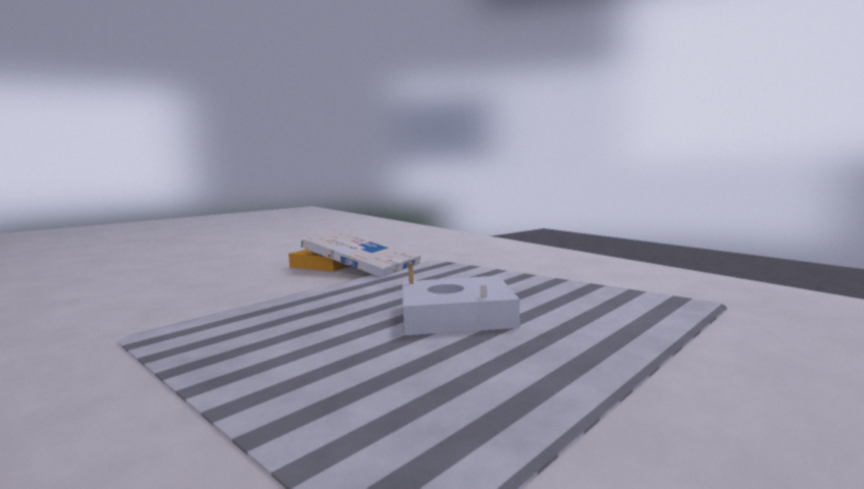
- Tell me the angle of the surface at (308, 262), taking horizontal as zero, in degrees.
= 90
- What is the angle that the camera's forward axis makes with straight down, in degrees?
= 80
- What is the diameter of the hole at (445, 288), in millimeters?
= 37
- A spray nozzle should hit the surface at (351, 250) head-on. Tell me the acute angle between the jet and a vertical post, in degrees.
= 13
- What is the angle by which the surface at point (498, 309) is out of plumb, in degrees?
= 0
